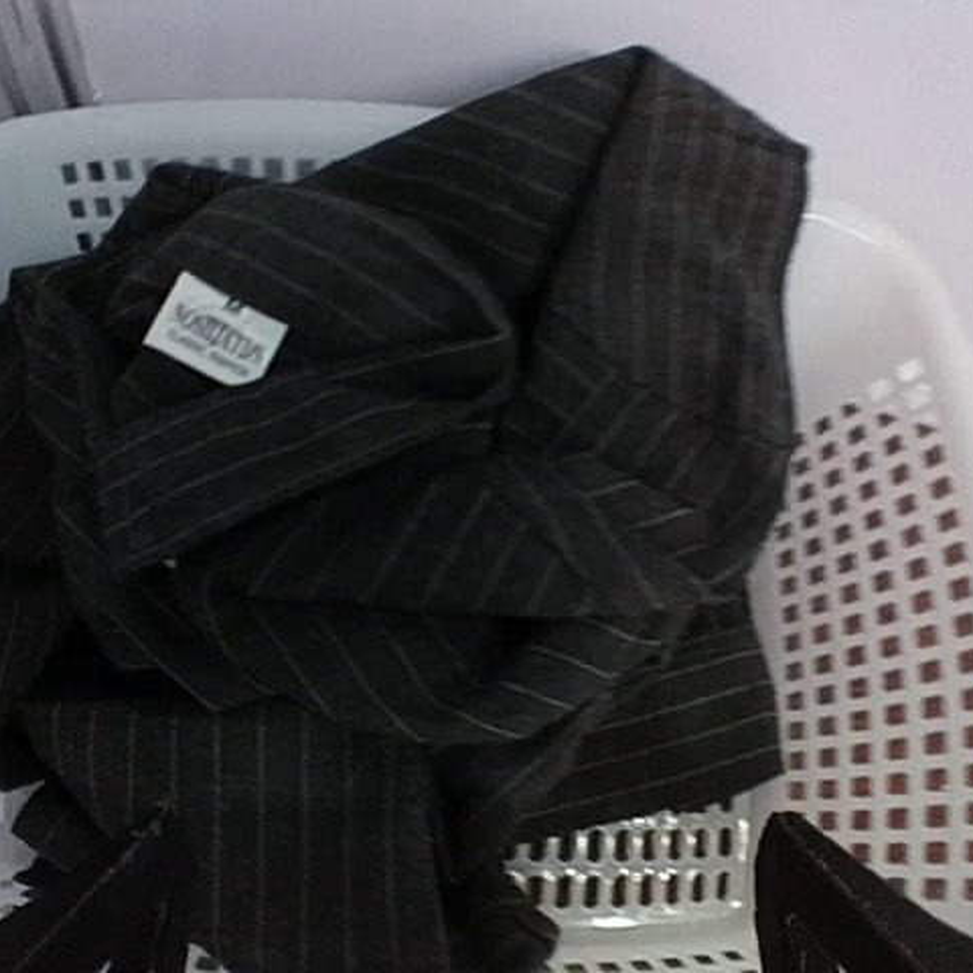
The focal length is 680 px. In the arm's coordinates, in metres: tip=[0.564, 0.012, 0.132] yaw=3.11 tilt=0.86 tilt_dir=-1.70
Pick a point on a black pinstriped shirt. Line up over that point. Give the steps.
Black pinstriped shirt: pixel (412, 507)
Where the gripper would land: (440, 835)
Gap right in the image ~ -0.010 m
Gap up in the image ~ 0.076 m
Image right, in the arm's axes = (cos(yaw), sin(yaw)) = (cos(3.11), sin(3.11)) = (-1.000, 0.032)
Image up, in the arm's axes = (-sin(yaw), cos(yaw)) = (-0.032, -1.000)
Move = gap right * image right + gap up * image up = -0.010 * (-1.000, 0.032) + 0.076 * (-0.032, -1.000) = (0.008, -0.076) m
Goal = tip + move = (0.564, 0.012) + (0.008, -0.076) = (0.572, -0.064) m
Length of the move = sqrt(0.008**2 + (-0.076)**2) = 0.076 m
Lined up before moving (within 0.02 m)? 0.076 >= 0.02, so no
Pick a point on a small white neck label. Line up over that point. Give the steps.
Small white neck label: pixel (217, 325)
Where the gripper would land: (440, 835)
Gap right in the image ~ -0.064 m
Gap up in the image ~ 0.120 m
Image right, in the arm's axes = (cos(yaw), sin(yaw)) = (cos(3.11), sin(3.11)) = (-1.000, 0.032)
Image up, in the arm's axes = (-sin(yaw), cos(yaw)) = (-0.032, -1.000)
Move = gap right * image right + gap up * image up = -0.064 * (-1.000, 0.032) + 0.120 * (-0.032, -1.000) = (0.060, -0.122) m
Goal = tip + move = (0.564, 0.012) + (0.060, -0.122) = (0.624, -0.110) m
Length of the move = sqrt(0.060**2 + (-0.122)**2) = 0.136 m
Lined up before moving (within 0.02 m)? 0.136 >= 0.02, so no
